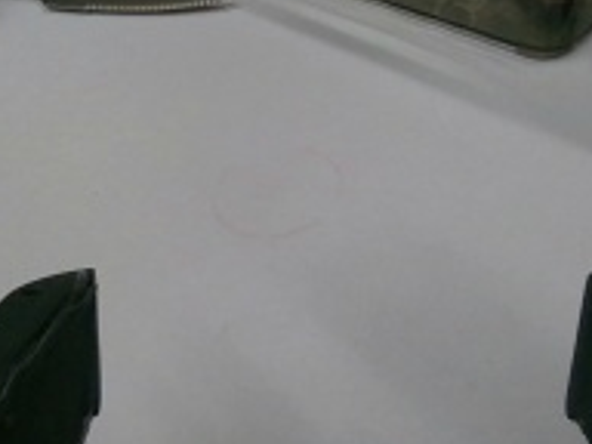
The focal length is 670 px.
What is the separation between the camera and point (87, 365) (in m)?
0.086

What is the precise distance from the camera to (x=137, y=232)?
19.8cm

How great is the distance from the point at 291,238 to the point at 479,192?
0.053 meters

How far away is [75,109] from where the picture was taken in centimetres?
25.2

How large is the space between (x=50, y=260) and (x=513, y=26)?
0.544 feet

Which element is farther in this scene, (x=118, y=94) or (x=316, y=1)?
(x=316, y=1)

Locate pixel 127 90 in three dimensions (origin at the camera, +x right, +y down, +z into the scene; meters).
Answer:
(-0.064, -0.050, 0.255)

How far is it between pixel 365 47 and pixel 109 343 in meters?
0.144

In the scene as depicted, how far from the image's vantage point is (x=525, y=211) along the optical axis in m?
0.179

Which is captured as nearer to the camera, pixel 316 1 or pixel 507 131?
pixel 507 131

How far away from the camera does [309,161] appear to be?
208 millimetres

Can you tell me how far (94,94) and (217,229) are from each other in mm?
100

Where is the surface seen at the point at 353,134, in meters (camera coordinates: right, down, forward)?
(0.018, -0.027, 0.214)

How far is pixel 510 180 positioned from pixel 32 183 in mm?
152

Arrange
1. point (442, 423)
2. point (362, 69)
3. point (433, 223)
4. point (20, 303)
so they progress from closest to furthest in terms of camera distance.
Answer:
point (20, 303), point (442, 423), point (433, 223), point (362, 69)

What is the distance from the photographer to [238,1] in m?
0.291

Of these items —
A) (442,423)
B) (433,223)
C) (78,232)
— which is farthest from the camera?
(78,232)

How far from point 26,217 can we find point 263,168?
0.078 m

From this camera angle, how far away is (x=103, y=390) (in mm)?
159

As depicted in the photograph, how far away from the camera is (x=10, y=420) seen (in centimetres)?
6.5

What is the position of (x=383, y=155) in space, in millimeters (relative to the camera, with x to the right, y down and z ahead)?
(26, -20, 204)

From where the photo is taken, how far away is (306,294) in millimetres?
170

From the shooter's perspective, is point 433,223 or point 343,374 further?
point 433,223
